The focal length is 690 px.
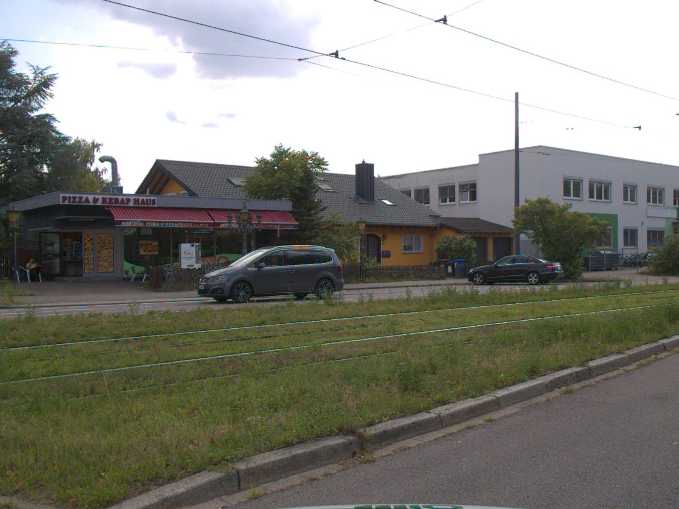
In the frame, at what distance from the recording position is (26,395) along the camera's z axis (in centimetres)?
727

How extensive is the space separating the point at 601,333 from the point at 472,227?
38.1 meters

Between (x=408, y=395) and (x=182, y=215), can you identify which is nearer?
(x=408, y=395)

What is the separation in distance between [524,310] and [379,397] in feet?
34.3

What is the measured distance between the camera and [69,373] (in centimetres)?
885

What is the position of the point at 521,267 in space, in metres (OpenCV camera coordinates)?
(9.01, 0.64, 33.62)

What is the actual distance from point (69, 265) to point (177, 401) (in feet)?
103

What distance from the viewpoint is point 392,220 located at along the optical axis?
46.6 meters

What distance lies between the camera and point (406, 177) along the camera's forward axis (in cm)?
6498

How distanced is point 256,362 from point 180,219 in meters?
25.2

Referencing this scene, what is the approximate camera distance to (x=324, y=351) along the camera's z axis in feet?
33.7

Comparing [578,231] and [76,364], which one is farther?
[578,231]

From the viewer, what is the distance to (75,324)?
13.6 m

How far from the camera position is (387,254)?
155 ft

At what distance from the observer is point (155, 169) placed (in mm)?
46290

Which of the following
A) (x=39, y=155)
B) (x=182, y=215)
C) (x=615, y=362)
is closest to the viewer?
(x=615, y=362)

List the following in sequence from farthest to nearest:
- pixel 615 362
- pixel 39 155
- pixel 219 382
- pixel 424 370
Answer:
1. pixel 39 155
2. pixel 615 362
3. pixel 219 382
4. pixel 424 370

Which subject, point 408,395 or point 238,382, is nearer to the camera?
point 408,395

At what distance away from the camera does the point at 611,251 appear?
168ft

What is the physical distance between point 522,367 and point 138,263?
34.1m

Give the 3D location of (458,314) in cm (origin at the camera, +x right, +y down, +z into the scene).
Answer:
(277, 132, 1587)

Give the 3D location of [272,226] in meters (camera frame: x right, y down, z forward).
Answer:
(-3.46, -1.40, 35.63)

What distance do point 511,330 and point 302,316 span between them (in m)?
5.04
